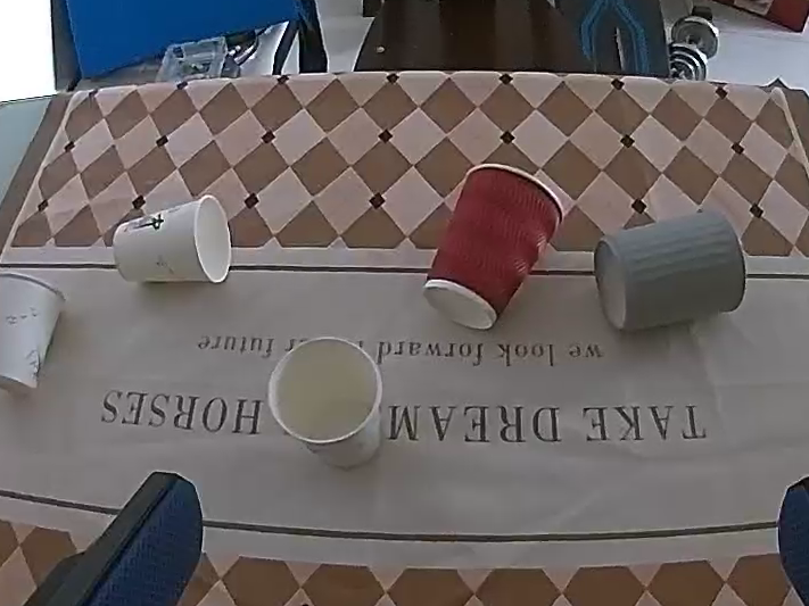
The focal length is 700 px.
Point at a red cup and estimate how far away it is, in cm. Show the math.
Location: (503, 223)
Endpoints: (447, 226), (534, 266)
Apparent span = sqrt((534 - 447)**2 + (266 - 226)**2) = 96 px
Physical span ~ 7.3 cm
Depth = focal length * physical span / apparent span = 700 * 7.3 / 96 = 53.2 cm
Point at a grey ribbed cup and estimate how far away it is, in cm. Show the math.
Location: (679, 270)
Endpoints: (659, 222), (682, 321)
Apparent span = sqrt((682 - 659)**2 + (321 - 222)**2) = 102 px
Physical span ~ 7.8 cm
Depth = focal length * physical span / apparent span = 700 * 7.8 / 102 = 53.5 cm
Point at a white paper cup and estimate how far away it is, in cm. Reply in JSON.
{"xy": [23, 305], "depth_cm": 49.0}
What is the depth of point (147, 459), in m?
0.486
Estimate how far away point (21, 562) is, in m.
0.426
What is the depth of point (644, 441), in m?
0.512
